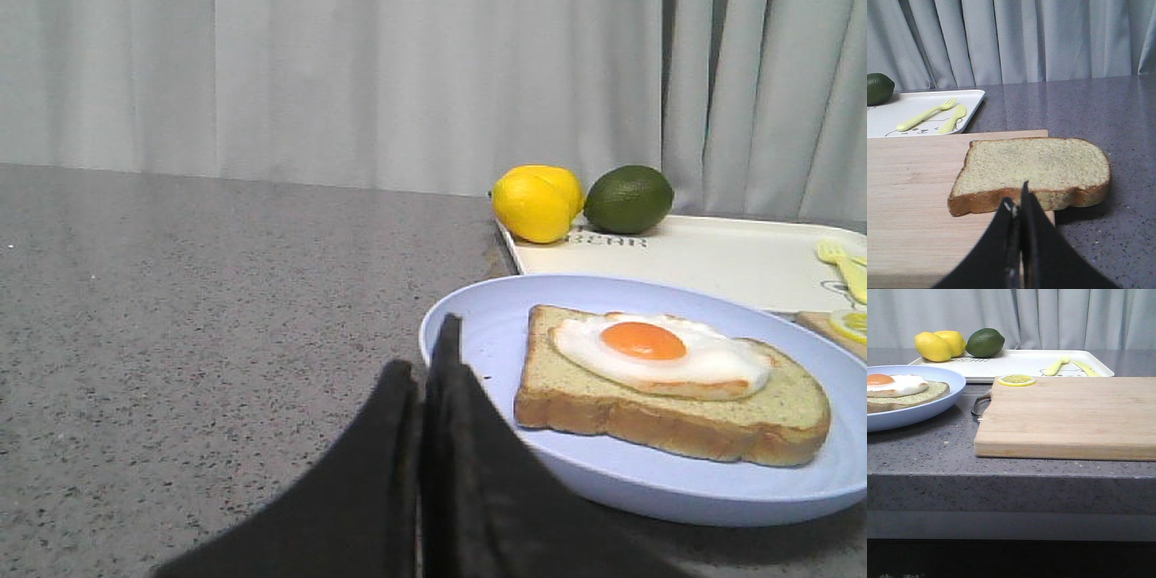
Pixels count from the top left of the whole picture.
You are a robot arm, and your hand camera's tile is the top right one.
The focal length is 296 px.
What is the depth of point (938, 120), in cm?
52.1
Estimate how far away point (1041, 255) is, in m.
0.071
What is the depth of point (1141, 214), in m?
0.253
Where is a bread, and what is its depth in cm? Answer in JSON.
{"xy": [1034, 171], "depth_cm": 26.4}
